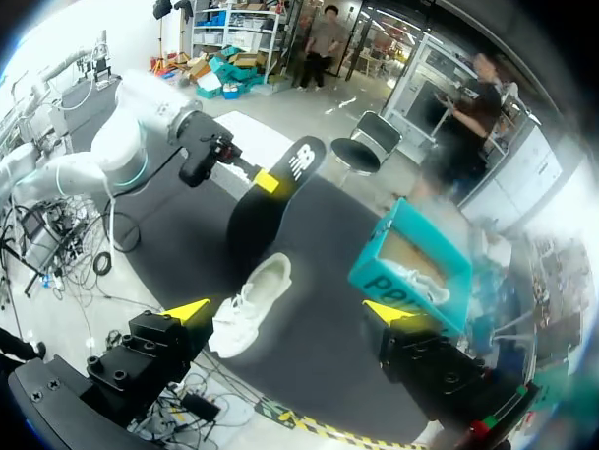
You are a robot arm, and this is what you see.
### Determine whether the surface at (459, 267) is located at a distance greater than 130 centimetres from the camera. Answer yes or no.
no

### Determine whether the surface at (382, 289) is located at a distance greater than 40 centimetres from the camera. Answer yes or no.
yes

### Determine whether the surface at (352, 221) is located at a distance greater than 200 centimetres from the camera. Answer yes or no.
no

